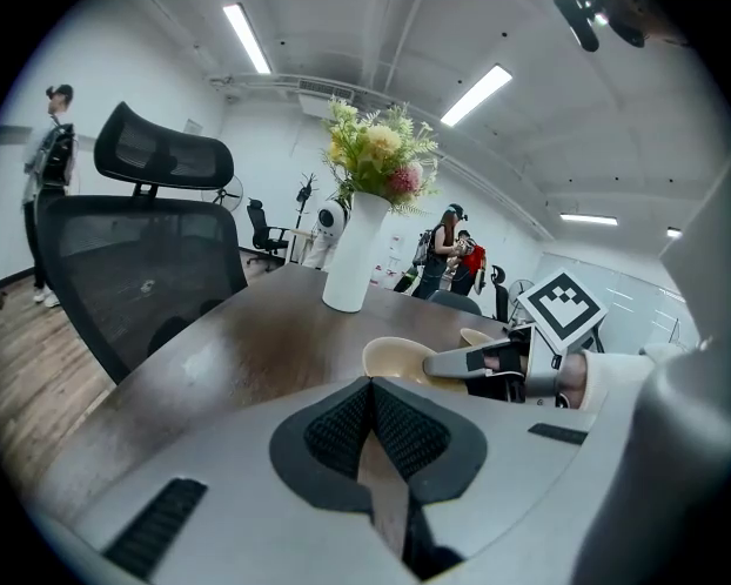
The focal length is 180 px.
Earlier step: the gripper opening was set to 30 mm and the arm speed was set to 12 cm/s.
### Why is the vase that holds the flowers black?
The vase that holds the flowers is not black; it is white.

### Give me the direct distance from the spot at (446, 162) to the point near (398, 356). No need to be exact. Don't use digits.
three hundred fifty-four centimetres

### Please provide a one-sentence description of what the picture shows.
A gripper is positioned over a brown table bearing flowers in a vase and a beige bowl-like object, with a mesh-backed chair beside it and several people in the background.

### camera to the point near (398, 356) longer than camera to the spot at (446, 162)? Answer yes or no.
no

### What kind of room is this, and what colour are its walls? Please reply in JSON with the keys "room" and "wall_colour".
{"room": "office or workshop", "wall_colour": "white"}

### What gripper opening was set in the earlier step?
30 mm

